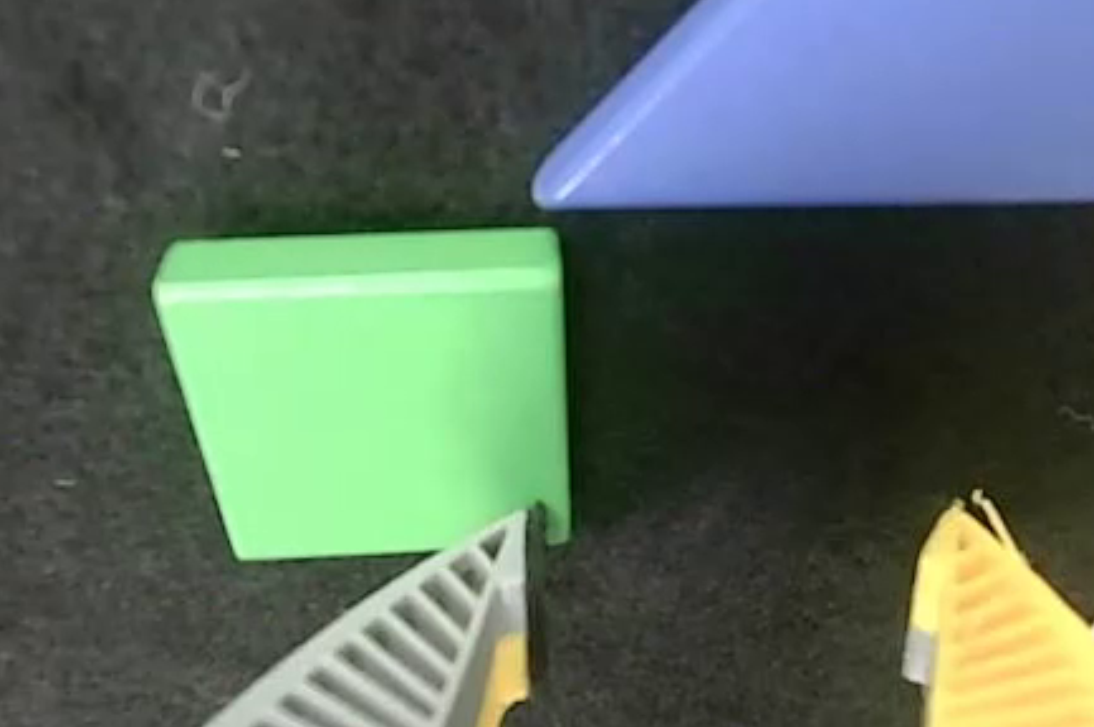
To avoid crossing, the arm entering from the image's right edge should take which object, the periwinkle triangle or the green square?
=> the periwinkle triangle
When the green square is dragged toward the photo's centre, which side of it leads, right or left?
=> right
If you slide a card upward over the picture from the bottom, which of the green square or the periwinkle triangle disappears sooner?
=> the green square
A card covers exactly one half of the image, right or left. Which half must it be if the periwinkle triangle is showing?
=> left
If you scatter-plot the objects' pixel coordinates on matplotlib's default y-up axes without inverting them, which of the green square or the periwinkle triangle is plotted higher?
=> the green square
